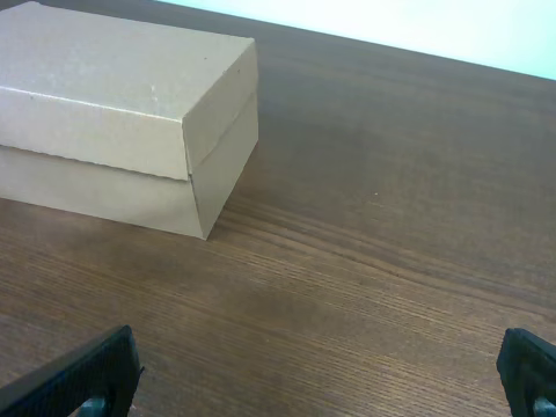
| Fingers up or down in cam image for the container at pixel x=103, y=104 | up |
| the container at pixel x=103, y=104 camera distance | 212 mm |
| the container at pixel x=103, y=104 L/R | left |
